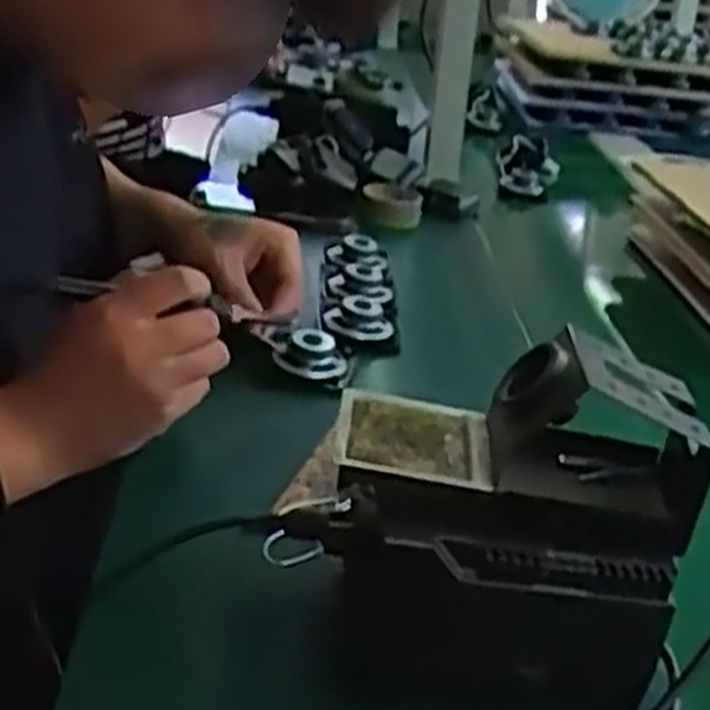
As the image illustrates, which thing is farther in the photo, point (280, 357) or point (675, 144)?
point (675, 144)

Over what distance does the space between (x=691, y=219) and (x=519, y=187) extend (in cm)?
32.7

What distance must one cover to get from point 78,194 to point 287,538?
33.4 centimetres

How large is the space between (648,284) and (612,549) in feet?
2.277

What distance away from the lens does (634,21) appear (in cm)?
182.4

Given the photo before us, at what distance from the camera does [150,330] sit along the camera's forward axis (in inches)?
24.66

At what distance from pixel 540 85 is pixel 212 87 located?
828 mm

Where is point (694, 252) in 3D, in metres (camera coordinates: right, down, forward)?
(0.308, -0.094, 0.901)

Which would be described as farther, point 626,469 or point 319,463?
point 319,463

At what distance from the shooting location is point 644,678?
0.457 meters

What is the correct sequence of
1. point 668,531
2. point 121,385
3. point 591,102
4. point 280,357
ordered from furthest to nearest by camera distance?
point 591,102 > point 280,357 > point 121,385 > point 668,531

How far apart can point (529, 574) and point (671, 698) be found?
9.9cm

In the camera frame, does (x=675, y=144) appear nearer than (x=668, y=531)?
No

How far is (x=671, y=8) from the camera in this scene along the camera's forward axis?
204.0cm

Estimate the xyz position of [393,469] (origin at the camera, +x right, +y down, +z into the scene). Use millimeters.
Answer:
(17, 50, 440)

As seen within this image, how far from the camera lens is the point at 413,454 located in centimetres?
45.3

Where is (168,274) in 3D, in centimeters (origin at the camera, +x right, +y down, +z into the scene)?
(-11.2, -4.8, 62.0)

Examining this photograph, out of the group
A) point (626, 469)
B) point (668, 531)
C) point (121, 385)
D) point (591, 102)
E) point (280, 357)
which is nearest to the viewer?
point (668, 531)

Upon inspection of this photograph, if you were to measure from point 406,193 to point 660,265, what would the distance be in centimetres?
27.9

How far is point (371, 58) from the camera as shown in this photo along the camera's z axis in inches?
74.20

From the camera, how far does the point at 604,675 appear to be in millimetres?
461

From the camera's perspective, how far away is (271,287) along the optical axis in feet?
2.638

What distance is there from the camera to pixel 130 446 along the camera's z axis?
62.7 centimetres
